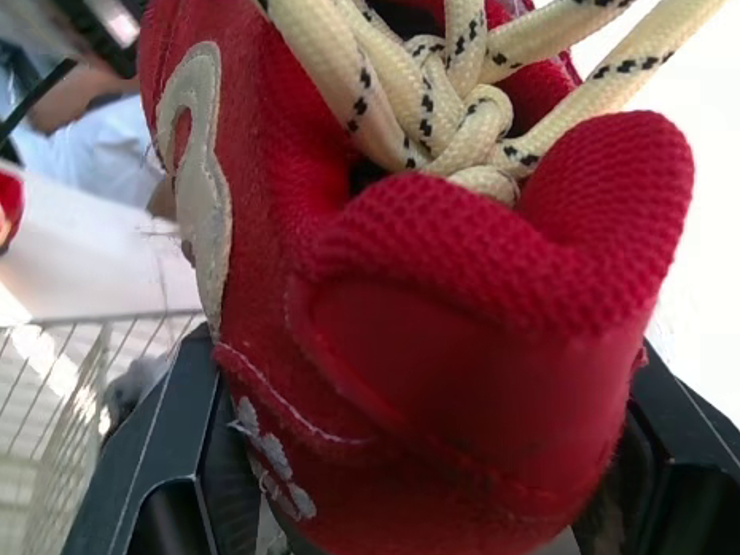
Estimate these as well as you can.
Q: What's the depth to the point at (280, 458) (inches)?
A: Approx. 2.7 in.
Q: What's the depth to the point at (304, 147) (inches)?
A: Approx. 2.5 in.
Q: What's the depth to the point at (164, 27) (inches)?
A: Approx. 4.3 in.
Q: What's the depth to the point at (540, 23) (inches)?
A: Approx. 2.8 in.
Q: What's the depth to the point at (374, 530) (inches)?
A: Approx. 2.6 in.
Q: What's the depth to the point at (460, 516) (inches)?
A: Approx. 2.5 in.
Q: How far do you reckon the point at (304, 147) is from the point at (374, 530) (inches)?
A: Approx. 1.7 in.
